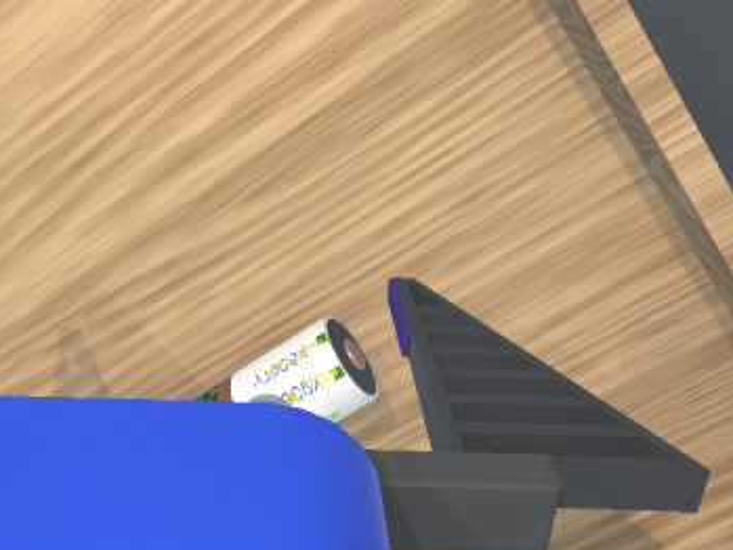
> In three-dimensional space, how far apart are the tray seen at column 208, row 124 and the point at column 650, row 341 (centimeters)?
Roughly 11.4cm in a straight line.
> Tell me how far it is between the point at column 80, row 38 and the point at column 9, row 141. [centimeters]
2.9cm
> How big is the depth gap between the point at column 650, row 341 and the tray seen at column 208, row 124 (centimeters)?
Just about 3.3cm.
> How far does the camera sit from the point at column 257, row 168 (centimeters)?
15.2cm from the camera.
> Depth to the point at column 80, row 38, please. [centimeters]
I'd estimate 13.6cm.
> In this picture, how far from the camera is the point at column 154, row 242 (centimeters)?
15.8cm, roughly.
